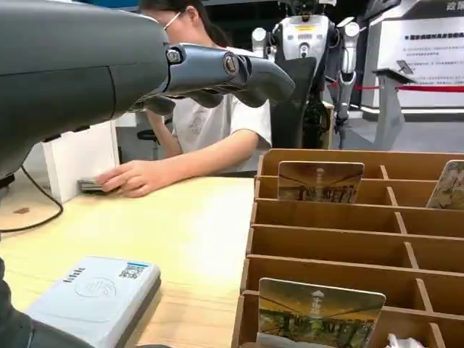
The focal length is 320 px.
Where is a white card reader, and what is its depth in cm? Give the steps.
Position in the image: (96, 293)
Endpoints: (62, 277), (150, 317)
Size in the image = sqrt((150 - 62)**2 + (317 - 277)**2) = 97 px
Actual size ~ 8.2 cm
Distance from the camera = focal length * actual size / size in the image = 320 * 8.2 / 97 = 27.1 cm
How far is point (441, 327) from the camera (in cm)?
14.9
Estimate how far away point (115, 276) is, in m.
0.266
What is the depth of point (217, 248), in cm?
35.7
